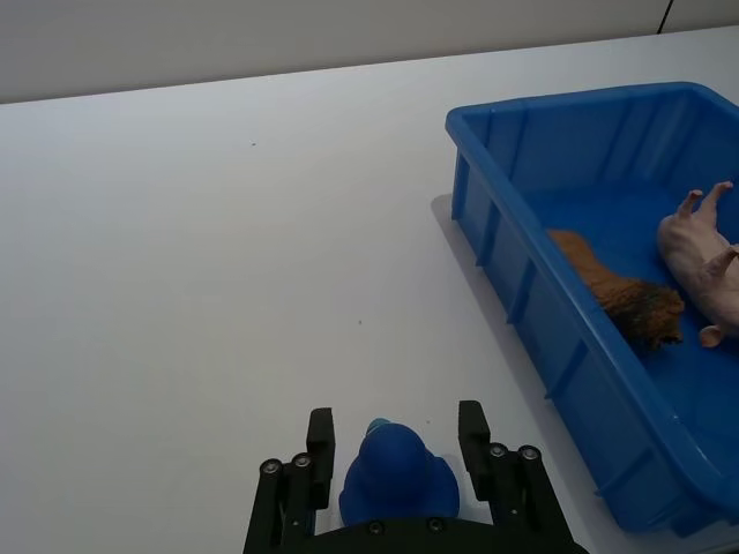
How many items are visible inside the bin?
There are two items visible in the bin.

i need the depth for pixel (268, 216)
322mm

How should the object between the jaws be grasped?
Gently, from both sides

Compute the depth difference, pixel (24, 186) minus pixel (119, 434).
131mm

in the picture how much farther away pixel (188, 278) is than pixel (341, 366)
41mm

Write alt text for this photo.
A black gripper reaches around a blue rubber duck on a white table, beside a blue bin holding toy animals.

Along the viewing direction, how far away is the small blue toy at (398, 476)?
147mm

